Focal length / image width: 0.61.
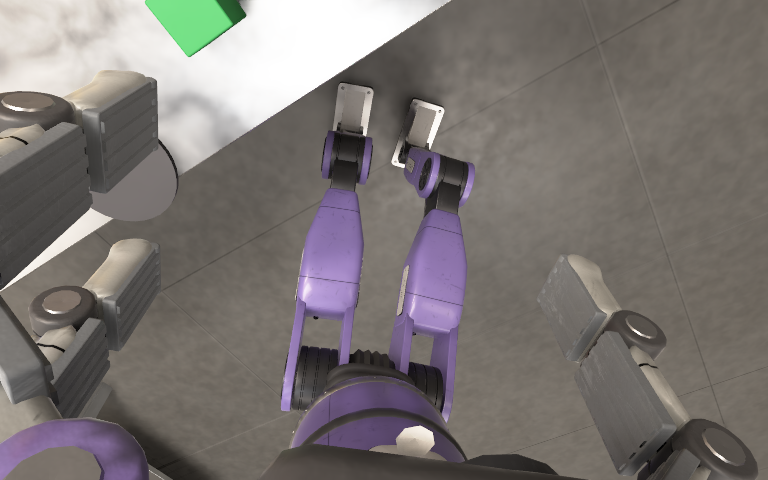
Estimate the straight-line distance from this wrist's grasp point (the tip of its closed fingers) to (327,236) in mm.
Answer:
652

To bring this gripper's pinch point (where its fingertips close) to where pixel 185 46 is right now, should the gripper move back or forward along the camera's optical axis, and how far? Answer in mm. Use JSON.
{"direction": "forward", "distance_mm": 236}

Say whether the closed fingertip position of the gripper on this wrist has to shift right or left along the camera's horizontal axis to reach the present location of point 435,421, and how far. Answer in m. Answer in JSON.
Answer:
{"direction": "right", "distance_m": 0.067}

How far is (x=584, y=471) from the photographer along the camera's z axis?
236.2cm

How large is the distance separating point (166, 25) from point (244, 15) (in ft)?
0.221

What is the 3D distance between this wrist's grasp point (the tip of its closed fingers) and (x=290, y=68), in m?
0.347

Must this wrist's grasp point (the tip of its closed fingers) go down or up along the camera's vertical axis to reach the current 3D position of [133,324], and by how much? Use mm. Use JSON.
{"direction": "down", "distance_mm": 26}

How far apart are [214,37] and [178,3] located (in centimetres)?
3.4

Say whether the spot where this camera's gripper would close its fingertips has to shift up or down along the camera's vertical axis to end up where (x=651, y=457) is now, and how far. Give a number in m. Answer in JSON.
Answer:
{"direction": "down", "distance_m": 0.054}

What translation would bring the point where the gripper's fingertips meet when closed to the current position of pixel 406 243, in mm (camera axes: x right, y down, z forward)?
(82, 12, 1442)

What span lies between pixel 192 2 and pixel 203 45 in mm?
32

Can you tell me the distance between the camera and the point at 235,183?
1467 millimetres

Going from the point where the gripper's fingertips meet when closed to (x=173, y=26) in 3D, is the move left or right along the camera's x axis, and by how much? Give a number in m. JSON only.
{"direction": "left", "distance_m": 0.164}

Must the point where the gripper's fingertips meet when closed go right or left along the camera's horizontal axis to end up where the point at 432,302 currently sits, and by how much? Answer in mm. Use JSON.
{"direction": "right", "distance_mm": 88}

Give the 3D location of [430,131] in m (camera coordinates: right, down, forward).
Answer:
(0.133, -0.311, 1.355)

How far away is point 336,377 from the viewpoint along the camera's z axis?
0.705m

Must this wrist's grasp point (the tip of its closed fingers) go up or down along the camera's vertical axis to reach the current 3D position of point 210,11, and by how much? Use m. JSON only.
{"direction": "up", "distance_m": 0.182}

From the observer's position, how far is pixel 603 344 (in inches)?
4.97

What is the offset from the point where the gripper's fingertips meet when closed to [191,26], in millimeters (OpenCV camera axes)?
(-150, -172, 228)

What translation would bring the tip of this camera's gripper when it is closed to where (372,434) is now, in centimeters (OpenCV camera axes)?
(-0.6, 20.0, 32.9)
